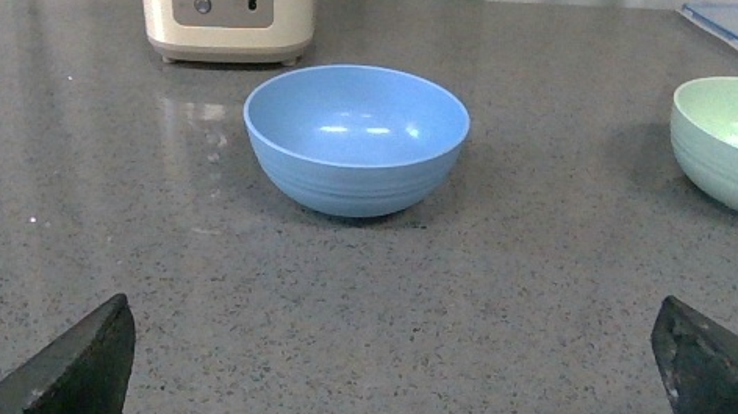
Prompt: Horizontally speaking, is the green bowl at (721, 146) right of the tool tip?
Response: yes

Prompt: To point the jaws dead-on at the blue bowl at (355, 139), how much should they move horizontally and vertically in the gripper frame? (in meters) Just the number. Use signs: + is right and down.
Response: (0.010, 0.121)

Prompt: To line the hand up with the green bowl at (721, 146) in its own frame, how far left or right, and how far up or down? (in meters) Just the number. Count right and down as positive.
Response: (0.221, 0.091)

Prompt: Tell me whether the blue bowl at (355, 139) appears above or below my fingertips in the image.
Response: above

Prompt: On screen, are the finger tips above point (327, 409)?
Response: yes

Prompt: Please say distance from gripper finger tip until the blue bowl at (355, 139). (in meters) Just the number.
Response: 0.343

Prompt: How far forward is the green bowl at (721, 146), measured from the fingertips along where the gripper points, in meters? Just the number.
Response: 0.248

